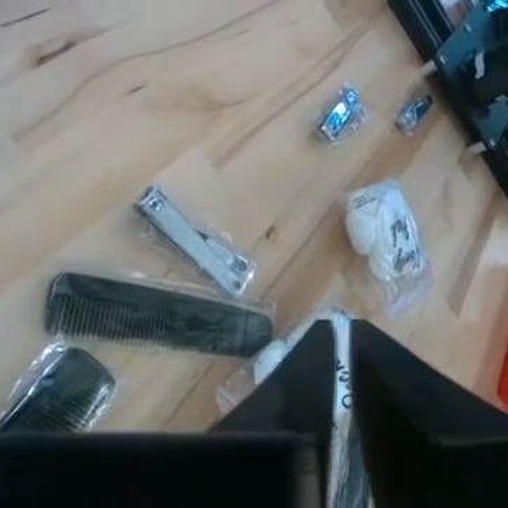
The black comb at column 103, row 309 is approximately 3.0 cm in width.
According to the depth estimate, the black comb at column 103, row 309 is 22.4 cm from the camera.
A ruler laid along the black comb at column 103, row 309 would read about 12.5 cm.
